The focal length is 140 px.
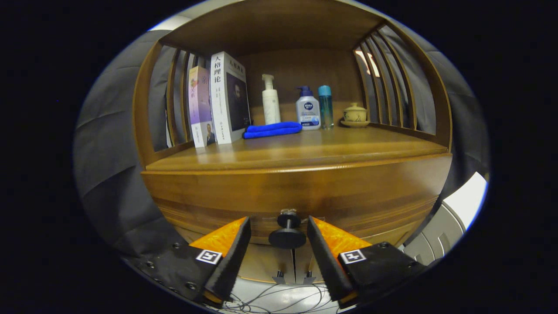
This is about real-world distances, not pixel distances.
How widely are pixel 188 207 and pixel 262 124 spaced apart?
0.37m

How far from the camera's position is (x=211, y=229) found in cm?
17.7

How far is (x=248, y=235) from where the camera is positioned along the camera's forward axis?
12.1cm

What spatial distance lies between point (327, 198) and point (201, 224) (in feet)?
0.62

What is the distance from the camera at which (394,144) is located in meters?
0.16

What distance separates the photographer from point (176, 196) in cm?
16.6

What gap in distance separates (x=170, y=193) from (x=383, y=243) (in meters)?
0.26

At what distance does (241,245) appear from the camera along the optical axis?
92mm

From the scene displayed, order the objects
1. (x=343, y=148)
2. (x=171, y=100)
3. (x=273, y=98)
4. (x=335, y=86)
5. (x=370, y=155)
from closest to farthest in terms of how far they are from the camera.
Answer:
(x=370, y=155)
(x=343, y=148)
(x=171, y=100)
(x=273, y=98)
(x=335, y=86)

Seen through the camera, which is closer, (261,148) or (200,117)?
(261,148)

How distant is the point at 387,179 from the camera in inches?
5.01

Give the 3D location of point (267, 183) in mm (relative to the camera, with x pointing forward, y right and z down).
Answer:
(141, -15, 24)

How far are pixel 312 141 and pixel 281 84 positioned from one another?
32.8 centimetres

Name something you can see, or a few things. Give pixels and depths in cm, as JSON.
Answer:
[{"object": "saucer", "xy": [355, 124], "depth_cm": 34.2}, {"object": "white pump bottle", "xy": [270, 100], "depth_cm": 33.8}, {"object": "white-and-blue pump bottle", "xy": [307, 109], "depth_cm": 32.7}, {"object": "teal bottle", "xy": [325, 106], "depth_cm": 33.7}, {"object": "folded blue cloth", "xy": [273, 129], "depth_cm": 30.9}, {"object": "countertop", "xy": [305, 152], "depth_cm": 15.8}]

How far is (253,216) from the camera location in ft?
0.51

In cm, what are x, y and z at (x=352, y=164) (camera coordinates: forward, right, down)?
(13.1, 7.0, 0.2)

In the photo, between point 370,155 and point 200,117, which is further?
point 200,117

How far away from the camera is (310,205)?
145mm
